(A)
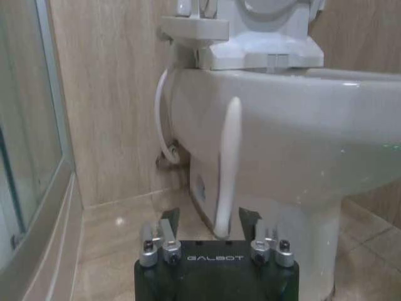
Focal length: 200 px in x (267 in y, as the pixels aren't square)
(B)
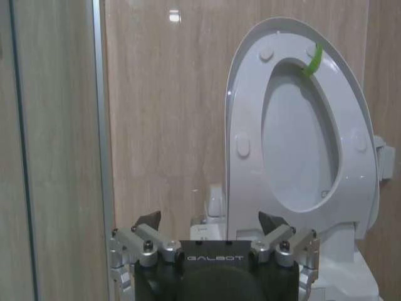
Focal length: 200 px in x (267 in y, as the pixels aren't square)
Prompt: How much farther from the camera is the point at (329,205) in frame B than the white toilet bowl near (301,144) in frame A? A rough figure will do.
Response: 15 centimetres.

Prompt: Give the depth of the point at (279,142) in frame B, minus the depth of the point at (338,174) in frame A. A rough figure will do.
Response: 22 centimetres.

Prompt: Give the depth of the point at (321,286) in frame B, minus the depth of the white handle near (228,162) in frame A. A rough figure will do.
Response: 8 centimetres.

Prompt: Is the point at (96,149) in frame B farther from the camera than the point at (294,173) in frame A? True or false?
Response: True.

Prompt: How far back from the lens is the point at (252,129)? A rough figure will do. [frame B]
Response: About 50 centimetres.

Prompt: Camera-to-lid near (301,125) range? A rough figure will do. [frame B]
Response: About 58 centimetres.

